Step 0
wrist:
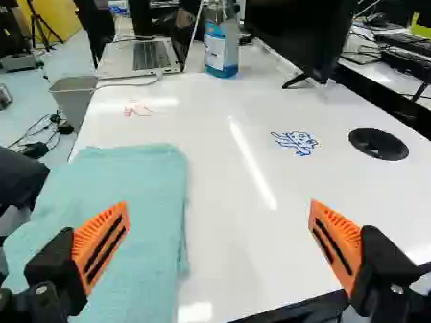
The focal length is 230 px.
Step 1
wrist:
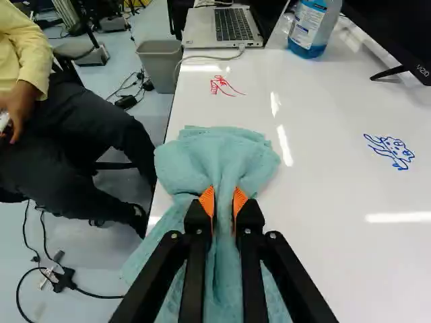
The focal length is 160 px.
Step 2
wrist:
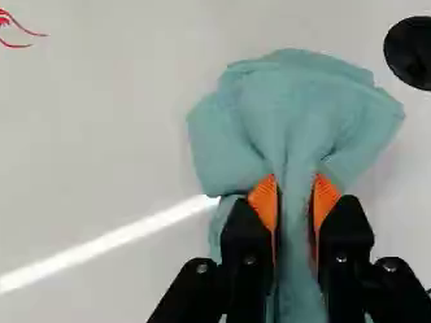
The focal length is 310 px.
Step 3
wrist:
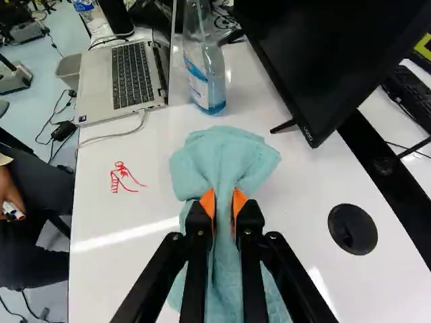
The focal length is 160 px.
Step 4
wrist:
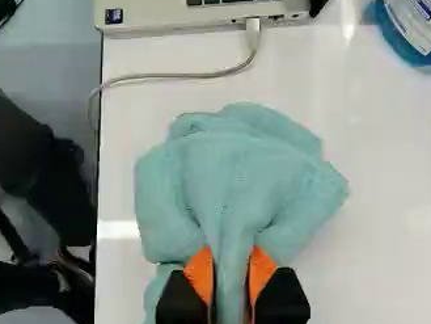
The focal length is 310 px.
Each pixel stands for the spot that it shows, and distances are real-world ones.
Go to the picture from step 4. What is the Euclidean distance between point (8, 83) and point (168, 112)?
1241mm
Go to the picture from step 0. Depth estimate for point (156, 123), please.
436mm
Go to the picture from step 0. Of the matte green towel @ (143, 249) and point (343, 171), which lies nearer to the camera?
The matte green towel @ (143, 249)
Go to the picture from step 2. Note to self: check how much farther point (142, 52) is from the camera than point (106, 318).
65mm
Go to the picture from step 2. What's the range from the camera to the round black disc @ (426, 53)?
265mm
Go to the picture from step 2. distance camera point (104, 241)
292mm
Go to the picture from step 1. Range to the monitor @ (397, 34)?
329mm
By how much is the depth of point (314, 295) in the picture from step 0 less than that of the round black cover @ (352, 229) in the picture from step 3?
77mm
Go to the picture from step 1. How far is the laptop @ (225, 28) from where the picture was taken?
485mm
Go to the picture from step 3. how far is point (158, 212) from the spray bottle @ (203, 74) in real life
280mm
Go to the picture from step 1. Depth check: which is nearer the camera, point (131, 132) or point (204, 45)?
Point (204, 45)
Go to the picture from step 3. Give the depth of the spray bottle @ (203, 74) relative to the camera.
310mm
